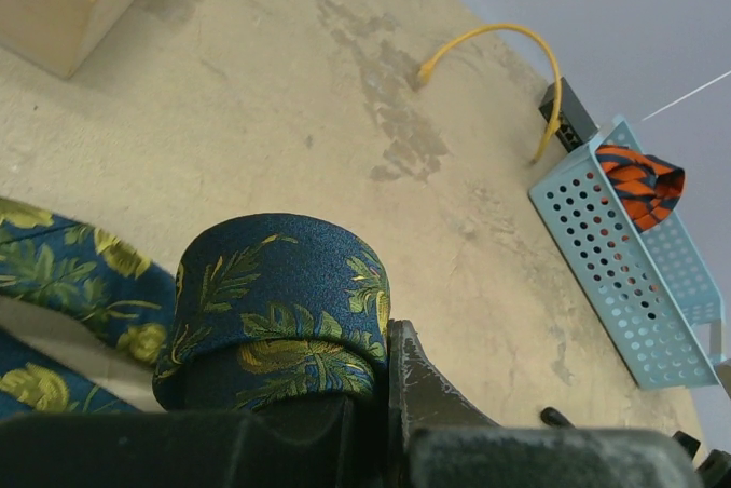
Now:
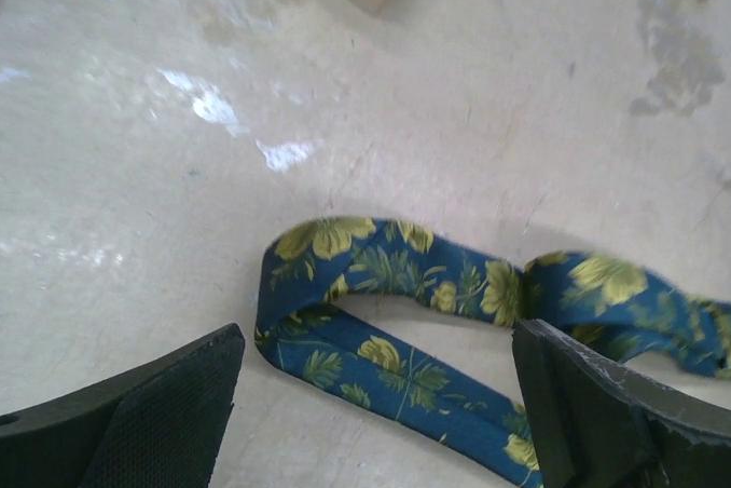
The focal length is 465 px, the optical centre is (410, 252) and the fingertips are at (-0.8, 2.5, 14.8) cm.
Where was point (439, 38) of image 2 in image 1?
[156, 108]
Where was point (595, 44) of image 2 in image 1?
[329, 120]
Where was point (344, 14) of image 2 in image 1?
[21, 76]
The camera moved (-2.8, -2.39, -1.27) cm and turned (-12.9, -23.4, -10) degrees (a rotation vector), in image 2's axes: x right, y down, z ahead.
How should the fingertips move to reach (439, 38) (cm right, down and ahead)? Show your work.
In image 1: (156, 108)
Lens distortion: small
Corrected for the turn = (156, 108) rotated by (12.9, 23.4, 10) degrees = (390, -19)
Disparity in y = -19 - 38 = -57 px
Pixels from centre = -19 - 252 = -271 px
Depth = (focal length * move down - pixels from centre * move ahead) / disparity = (465 * (-2.39) - (-271) * (-1.27)) / (-57) = (-1111.35 - 344.17) / (-57) = -1455.52 / (-57) = 25.5 cm
Right of the camera = (x - centre x) * depth / focal length = (439 - 410) * 25.5 / 465 = 1.6 cm
Down from the camera = (y - centre y) * depth / focal length = (38 - 252) * 25.5 / 465 = -11.7 cm
Offset = (right, down, depth) - fingertips = (1.6, -11.7, 25.5) - (-0.8, 2.5, 14.8) = (2.4, -14.2, 10.7) cm
Would the fingertips close on that exact spot? no
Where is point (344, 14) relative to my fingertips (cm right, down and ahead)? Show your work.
In image 1: (21, 76)
Lens distortion: small
Corrected for the turn = (21, 76) rotated by (12.9, 23.4, 10) degrees = (285, -51)
Disparity in y = -51 - 14 = -65 px
Pixels from centre = -51 - 252 = -303 px
Depth = (focal length * move down - pixels from centre * move ahead) / disparity = (465 * (-2.39) - (-303) * (-1.27)) / (-65) = (-1111.35 - 384.81) / (-65) = -1496.16 / (-65) = 23.0 cm
Right of the camera = (x - centre x) * depth / focal length = (344 - 410) * 23.0 / 465 = -3.3 cm
Down from the camera = (y - centre y) * depth / focal length = (14 - 252) * 23.0 / 465 = -11.8 cm
Offset = (right, down, depth) - fingertips = (-3.3, -11.8, 23.0) - (-0.8, 2.5, 14.8) = (-2.5, -14.3, 8.2) cm
Would the fingertips close on that exact spot? no
